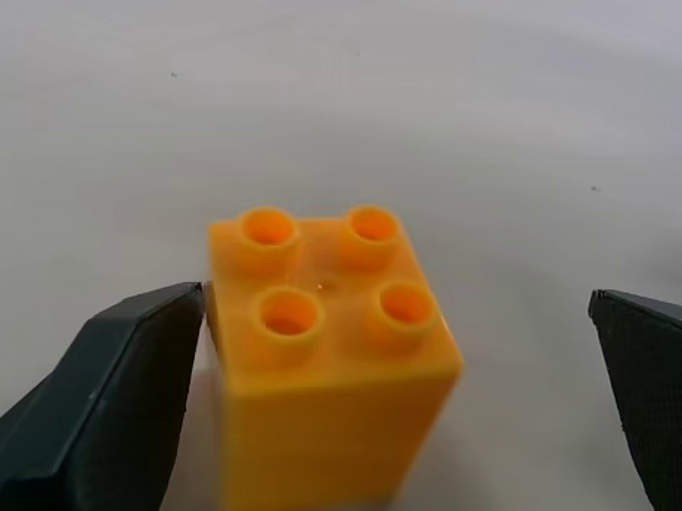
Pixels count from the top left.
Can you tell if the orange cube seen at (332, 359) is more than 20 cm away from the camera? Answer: No
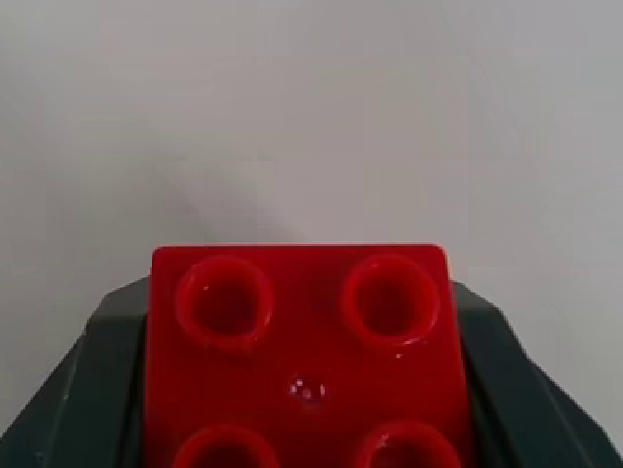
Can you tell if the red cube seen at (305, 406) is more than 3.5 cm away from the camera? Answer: Yes
